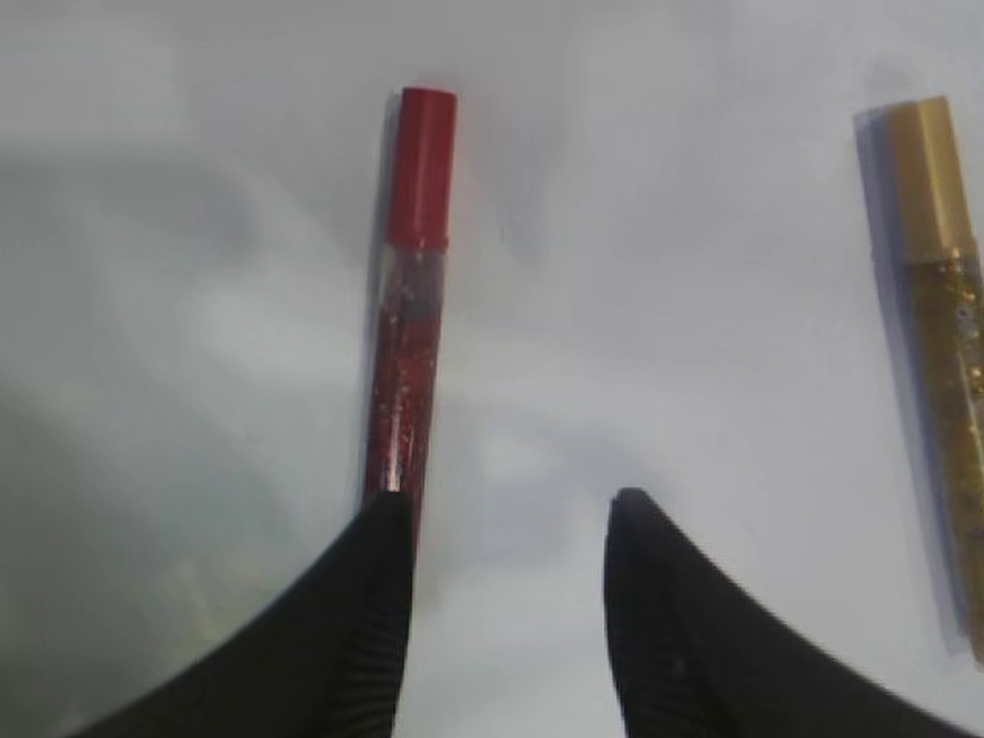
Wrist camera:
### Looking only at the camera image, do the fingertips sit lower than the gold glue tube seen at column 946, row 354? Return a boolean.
true

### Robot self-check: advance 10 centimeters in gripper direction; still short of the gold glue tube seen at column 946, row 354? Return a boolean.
false

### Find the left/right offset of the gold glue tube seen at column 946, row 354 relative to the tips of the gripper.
right: 9 centimeters

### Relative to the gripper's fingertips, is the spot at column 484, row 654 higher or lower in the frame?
lower

